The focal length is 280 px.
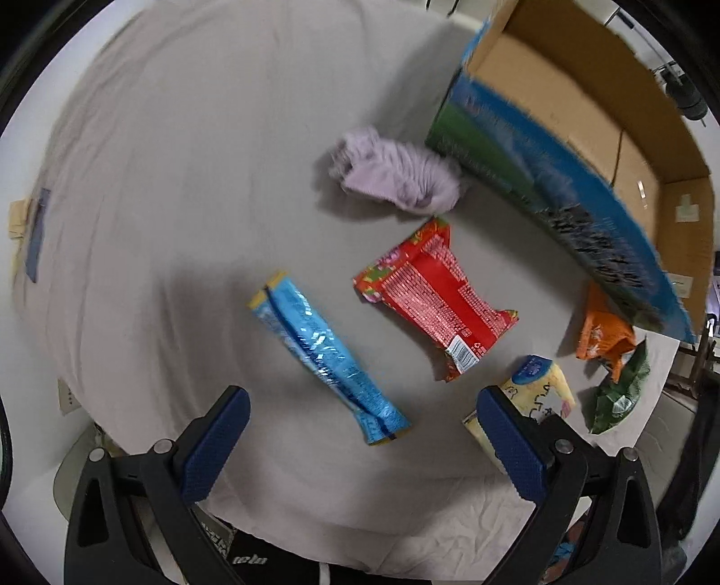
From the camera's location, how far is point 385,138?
14.9cm

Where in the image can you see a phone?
[37, 234]

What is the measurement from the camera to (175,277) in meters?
0.151

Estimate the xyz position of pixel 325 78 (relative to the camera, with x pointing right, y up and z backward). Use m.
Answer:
(-0.023, 0.159, -0.142)

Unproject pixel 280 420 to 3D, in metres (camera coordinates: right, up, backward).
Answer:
(-0.050, -0.073, -0.163)

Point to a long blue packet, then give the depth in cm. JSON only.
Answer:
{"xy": [326, 356], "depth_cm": 16.0}

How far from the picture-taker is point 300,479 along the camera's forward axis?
0.167 m

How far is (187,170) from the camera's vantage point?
0.144 m

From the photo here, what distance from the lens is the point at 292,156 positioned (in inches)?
5.82

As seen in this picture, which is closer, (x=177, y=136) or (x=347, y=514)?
(x=177, y=136)

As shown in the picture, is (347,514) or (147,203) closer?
(147,203)

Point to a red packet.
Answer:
(434, 299)

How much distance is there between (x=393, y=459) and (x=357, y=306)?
10.8cm

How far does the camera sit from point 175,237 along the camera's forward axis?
148mm

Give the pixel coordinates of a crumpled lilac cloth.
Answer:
[396,173]

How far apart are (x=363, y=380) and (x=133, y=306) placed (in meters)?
0.172

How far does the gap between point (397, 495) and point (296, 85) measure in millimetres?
305

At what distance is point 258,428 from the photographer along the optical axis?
162mm

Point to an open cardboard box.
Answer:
(581,149)

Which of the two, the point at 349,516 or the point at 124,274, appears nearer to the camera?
the point at 124,274

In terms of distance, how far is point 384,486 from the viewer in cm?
17.0

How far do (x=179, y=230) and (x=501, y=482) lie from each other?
314 millimetres
